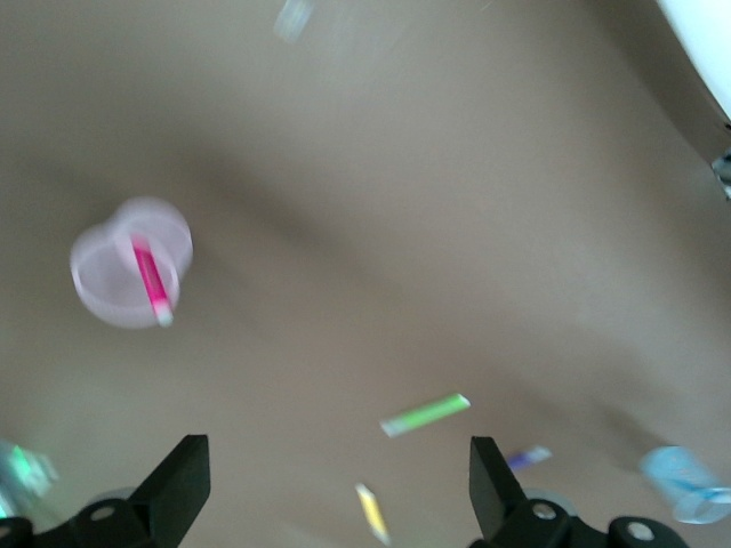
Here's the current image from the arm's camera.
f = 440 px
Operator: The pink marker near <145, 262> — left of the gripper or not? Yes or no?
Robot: Yes
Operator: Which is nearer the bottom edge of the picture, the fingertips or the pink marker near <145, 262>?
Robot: The fingertips
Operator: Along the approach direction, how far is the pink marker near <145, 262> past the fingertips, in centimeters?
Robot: 27.6 cm
